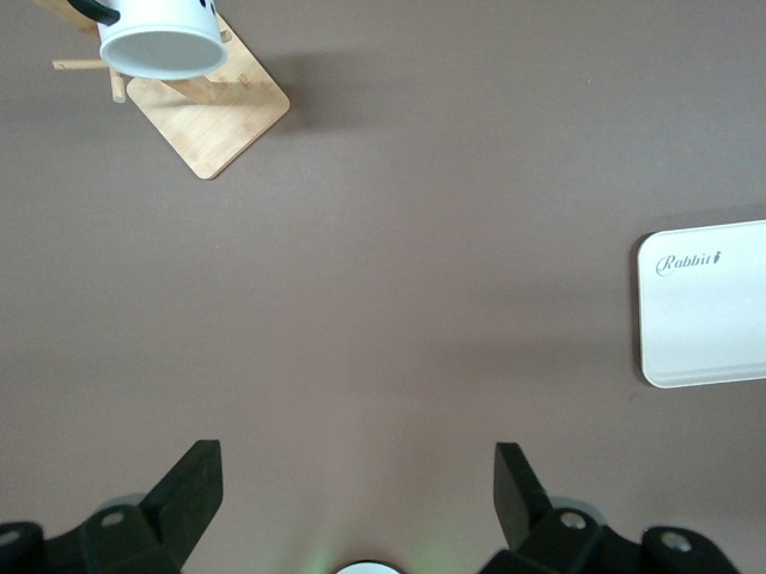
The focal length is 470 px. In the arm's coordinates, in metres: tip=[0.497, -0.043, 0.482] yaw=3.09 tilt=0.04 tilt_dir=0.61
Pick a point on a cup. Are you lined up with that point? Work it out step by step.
Cup: at (152, 38)
Going straight down, the gripper lands at: (389, 298)
Error right in the picture ~ -0.163 m
Error up in the picture ~ 0.231 m
Picture right, in the arm's axes = (cos(yaw), sin(yaw)) = (cos(3.09), sin(3.09)) = (-0.999, 0.052)
Picture up, in the arm's axes = (-sin(yaw), cos(yaw)) = (-0.052, -0.999)
Move = error right * picture right + error up * picture up = -0.163 * (-0.999, 0.052) + 0.231 * (-0.052, -0.999) = (0.151, -0.239) m
Goal = tip + move = (0.497, -0.043) + (0.151, -0.239) = (0.648, -0.282) m
Distance to move = sqrt(0.151**2 + (-0.239)**2) = 0.283 m
Lined up (within 0.02 m)? 0.283 >= 0.02, so no
